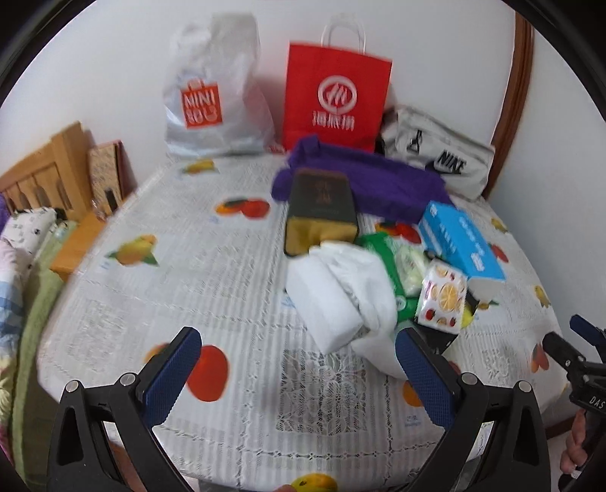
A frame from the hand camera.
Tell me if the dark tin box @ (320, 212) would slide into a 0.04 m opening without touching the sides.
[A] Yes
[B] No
B
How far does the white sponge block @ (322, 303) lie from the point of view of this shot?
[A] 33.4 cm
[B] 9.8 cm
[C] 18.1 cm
C
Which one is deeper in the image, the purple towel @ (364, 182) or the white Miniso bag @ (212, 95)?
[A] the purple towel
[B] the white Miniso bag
A
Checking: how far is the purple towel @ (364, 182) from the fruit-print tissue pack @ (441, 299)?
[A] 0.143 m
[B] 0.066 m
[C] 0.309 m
C
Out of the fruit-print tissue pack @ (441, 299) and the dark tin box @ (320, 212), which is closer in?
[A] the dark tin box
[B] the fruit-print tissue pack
B
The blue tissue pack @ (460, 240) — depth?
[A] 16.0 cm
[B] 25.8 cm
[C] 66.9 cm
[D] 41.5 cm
B
